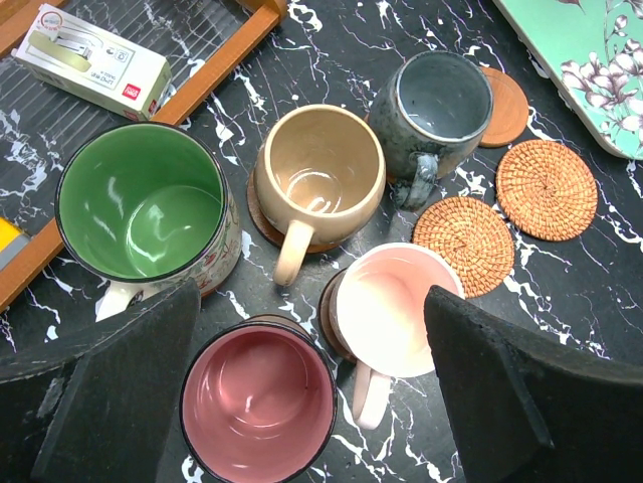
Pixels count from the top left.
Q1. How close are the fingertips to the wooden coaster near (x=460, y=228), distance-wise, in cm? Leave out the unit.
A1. 26.5

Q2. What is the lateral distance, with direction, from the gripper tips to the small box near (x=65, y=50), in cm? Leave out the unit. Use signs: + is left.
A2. 21.2

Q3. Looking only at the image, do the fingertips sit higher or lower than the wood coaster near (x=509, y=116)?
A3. lower

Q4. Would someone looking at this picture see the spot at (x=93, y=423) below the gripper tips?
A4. yes

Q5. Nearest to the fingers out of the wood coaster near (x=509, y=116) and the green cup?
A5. green cup

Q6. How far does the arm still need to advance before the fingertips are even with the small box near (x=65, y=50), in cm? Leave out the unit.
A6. 25.7

